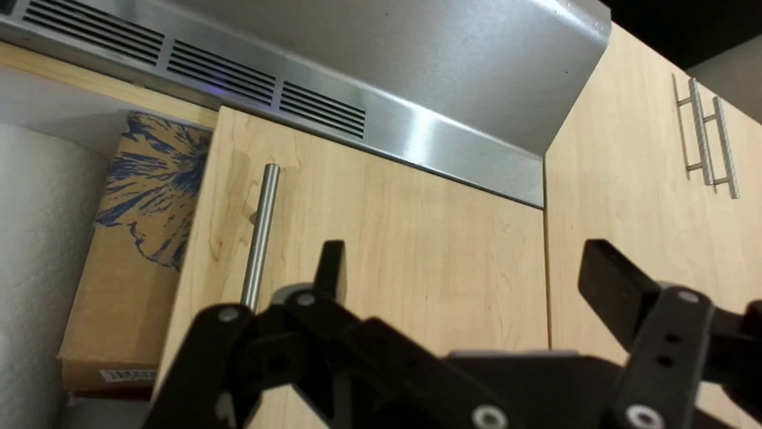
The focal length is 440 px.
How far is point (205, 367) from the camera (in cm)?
9.0
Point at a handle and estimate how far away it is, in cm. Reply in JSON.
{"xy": [263, 216], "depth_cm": 31.6}
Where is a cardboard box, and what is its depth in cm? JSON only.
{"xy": [109, 355], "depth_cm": 29.6}
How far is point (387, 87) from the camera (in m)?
0.429
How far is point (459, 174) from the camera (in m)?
0.462
